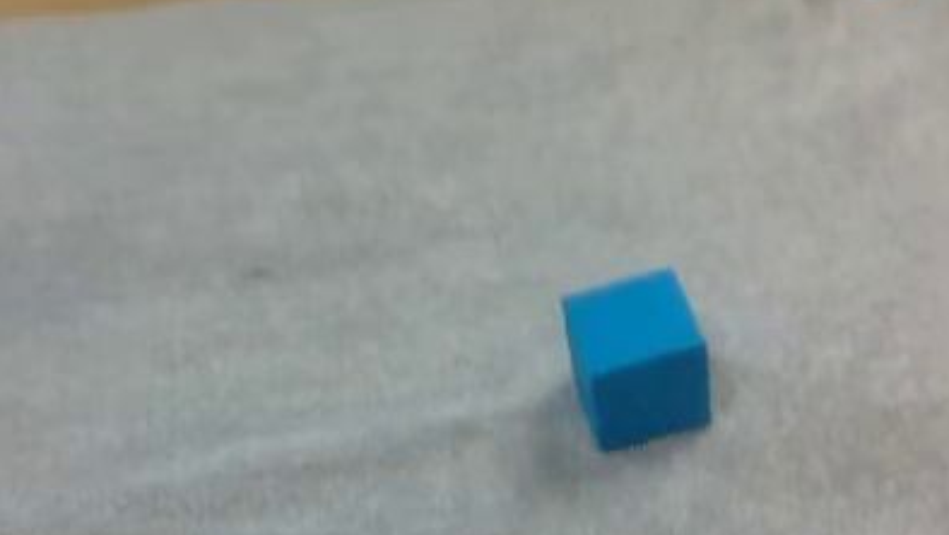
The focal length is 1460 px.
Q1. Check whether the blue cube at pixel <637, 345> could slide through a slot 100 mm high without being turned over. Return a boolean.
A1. True

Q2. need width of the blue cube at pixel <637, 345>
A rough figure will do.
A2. 43 mm.

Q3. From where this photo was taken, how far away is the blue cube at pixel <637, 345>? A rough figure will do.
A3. 478 mm.

